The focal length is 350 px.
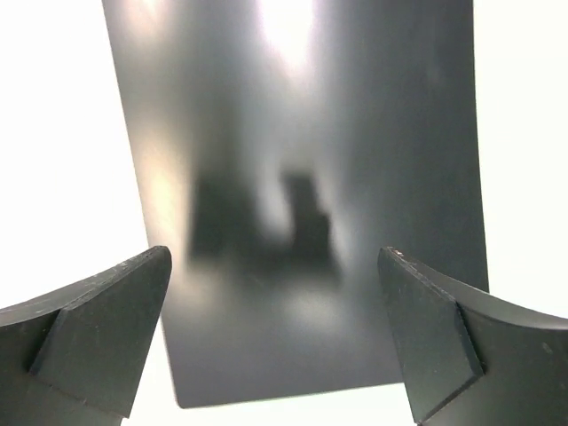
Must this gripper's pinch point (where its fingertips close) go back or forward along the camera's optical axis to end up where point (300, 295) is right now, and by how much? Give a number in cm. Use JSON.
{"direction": "forward", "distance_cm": 8.3}

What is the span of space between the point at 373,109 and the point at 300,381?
191 millimetres

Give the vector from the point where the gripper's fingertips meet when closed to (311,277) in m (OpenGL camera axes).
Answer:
(0.022, -0.024, -0.084)

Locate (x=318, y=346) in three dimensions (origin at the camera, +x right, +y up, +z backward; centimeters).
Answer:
(2.1, -8.6, -23.1)

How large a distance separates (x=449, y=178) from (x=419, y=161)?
2.4 centimetres

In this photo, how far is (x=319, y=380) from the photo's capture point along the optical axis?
0.754 feet

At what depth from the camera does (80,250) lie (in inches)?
9.22

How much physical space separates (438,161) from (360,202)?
6.1 centimetres

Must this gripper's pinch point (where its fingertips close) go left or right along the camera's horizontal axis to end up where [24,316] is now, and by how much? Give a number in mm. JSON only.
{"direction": "left", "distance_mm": 52}

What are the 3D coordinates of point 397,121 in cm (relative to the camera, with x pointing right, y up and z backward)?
(7.7, 6.7, -24.0)

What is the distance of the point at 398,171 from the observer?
23.8cm

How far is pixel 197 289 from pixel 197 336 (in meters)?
0.031

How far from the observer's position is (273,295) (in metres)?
0.233

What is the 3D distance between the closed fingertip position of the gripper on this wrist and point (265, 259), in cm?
8.5

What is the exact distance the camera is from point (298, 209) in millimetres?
236

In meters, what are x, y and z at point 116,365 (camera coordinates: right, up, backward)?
(-0.052, -0.045, -0.105)

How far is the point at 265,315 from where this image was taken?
232 millimetres

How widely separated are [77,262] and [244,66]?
177 millimetres

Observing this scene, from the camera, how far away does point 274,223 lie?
23.5 centimetres

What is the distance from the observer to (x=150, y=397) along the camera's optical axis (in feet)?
0.752

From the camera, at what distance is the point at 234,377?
23.0cm

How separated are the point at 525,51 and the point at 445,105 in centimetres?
7.3
